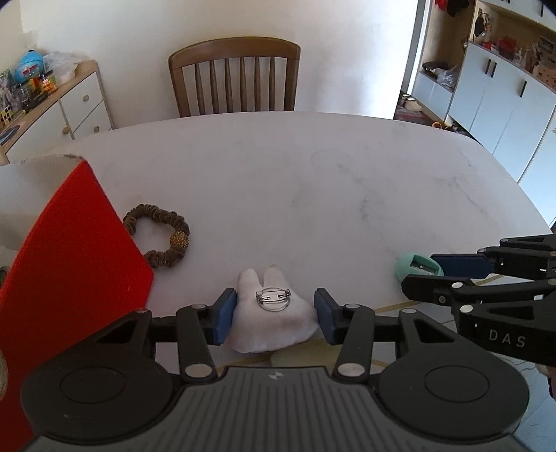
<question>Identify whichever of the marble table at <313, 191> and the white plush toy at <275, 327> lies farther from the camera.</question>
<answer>The marble table</answer>
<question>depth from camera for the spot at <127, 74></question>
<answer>Approx. 75.8cm</answer>
